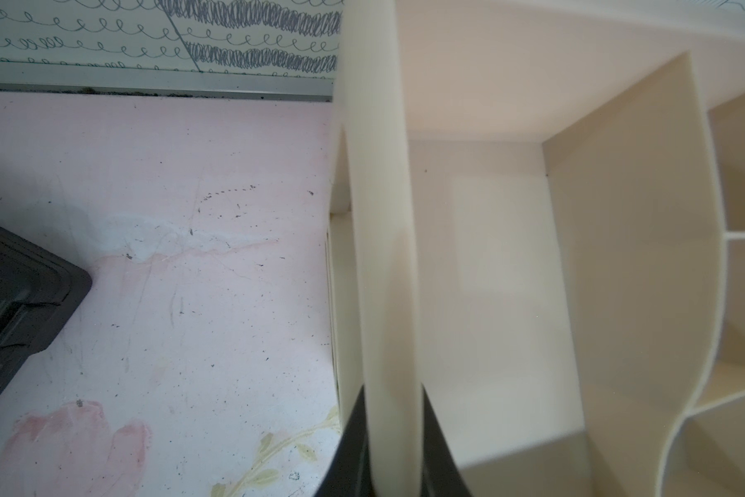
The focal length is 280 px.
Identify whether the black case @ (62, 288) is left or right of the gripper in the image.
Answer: left
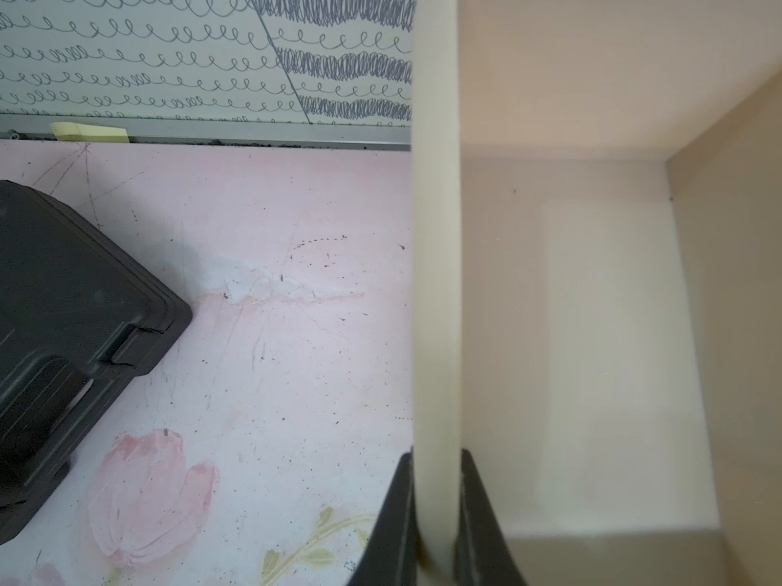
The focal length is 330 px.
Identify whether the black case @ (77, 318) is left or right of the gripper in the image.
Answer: left
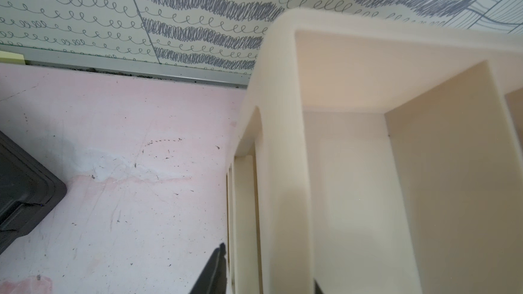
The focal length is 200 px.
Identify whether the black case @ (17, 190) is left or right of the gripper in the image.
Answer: left
